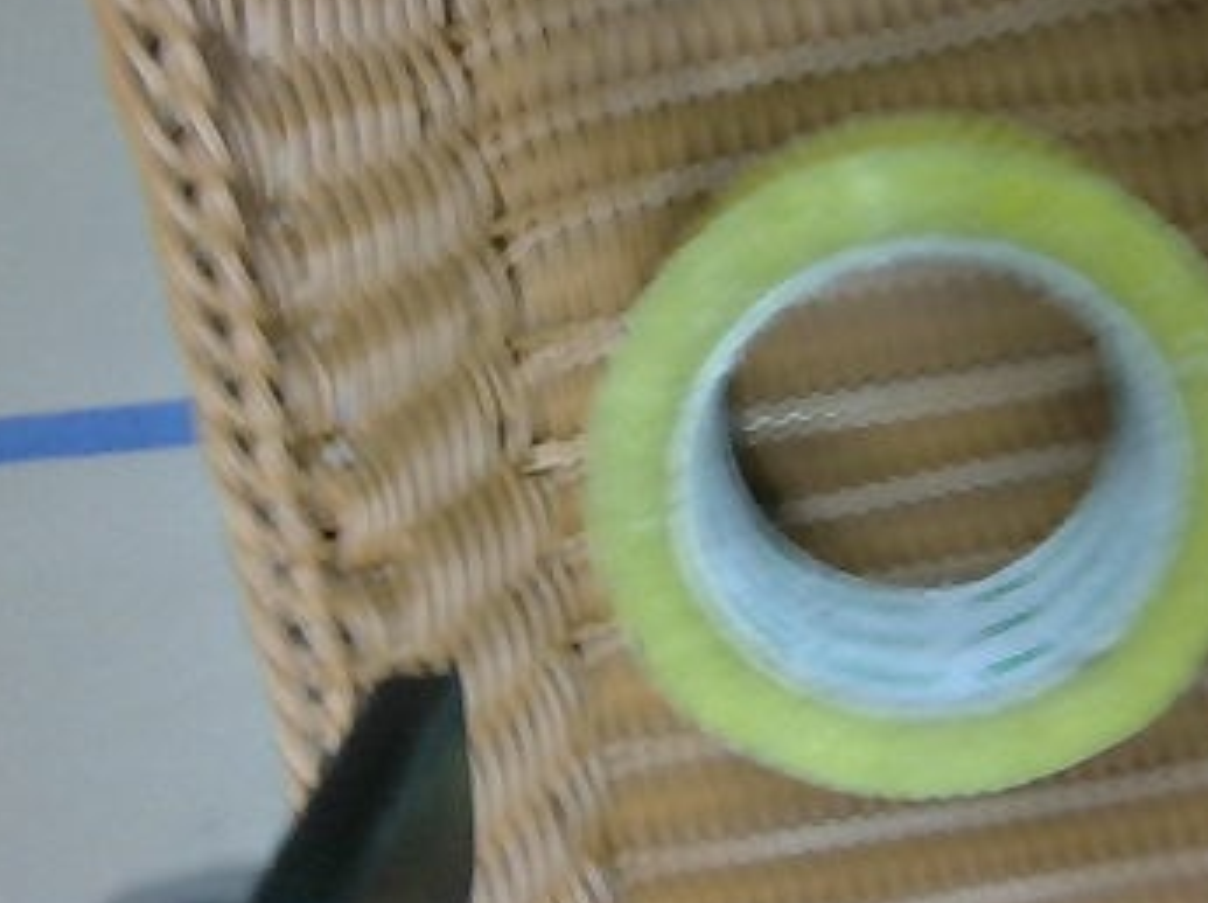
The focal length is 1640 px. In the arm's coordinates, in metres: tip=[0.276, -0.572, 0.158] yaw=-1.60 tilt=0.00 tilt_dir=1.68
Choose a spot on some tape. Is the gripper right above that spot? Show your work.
Tape: at (877, 691)
Going straight down, the gripper lands at: (925, 352)
Gap right in the image: about -0.009 m
Gap up in the image: about -0.050 m
Image right, in the arm's axes = (cos(yaw), sin(yaw)) = (cos(-1.60), sin(-1.60)) = (-0.029, -1.000)
Image up, in the arm's axes = (-sin(yaw), cos(yaw)) = (1.000, -0.029)
Move = gap right * image right + gap up * image up = -0.009 * (-0.029, -1.000) + (-0.050) * (1.000, -0.029) = (-0.050, 0.010) m
Goal = tip + move = (0.276, -0.572) + (-0.050, 0.010) = (0.226, -0.562) m
Length of the move = sqrt((-0.050)^2 + 0.010^2) = 0.051 m
Lined up (within 0.02 m)? 0.051 >= 0.02, so no
